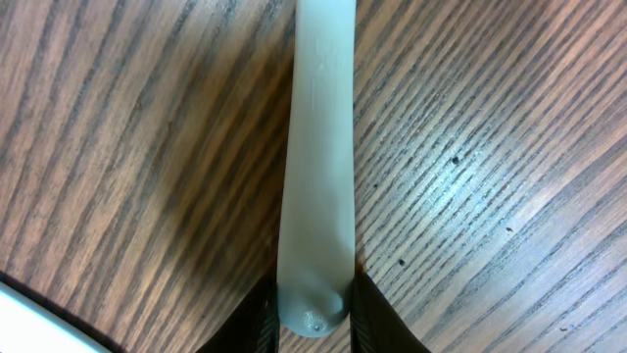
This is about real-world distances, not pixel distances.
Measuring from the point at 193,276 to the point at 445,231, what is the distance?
0.242 feet

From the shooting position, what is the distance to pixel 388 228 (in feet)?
0.290

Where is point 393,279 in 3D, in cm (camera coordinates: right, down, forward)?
(2.5, 3.1, 9.5)

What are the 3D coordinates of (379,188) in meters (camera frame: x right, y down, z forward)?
(0.018, 0.004, 0.084)

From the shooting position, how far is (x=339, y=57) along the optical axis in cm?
6.9

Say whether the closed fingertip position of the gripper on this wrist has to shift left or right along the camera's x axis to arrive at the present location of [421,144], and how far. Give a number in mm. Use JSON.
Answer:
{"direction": "right", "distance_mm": 28}

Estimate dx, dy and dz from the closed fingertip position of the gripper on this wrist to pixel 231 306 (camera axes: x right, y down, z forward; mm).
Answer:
(-24, 6, 4)

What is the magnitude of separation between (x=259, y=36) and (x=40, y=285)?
98mm

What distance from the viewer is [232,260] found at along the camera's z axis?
0.092 metres

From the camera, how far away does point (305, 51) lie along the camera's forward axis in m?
0.069

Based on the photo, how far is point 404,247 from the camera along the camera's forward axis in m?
0.091

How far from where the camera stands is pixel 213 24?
68 millimetres

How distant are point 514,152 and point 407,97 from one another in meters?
0.032

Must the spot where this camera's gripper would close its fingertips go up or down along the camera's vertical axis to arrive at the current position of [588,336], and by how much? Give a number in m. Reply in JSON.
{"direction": "down", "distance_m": 0.019}

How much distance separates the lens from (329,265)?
0.086 m

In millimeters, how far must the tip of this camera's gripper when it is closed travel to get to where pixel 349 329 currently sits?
22

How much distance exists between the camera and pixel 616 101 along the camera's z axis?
76mm

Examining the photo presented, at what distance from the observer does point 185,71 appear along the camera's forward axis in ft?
0.236

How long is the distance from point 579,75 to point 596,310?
78 millimetres

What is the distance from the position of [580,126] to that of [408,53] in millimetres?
48

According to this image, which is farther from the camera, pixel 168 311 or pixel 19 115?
pixel 168 311

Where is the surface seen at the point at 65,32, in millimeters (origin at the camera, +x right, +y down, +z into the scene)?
(-53, -31, 69)

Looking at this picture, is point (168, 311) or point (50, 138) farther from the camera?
point (168, 311)

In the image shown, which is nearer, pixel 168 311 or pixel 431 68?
pixel 431 68

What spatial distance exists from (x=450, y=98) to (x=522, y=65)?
0.057 feet
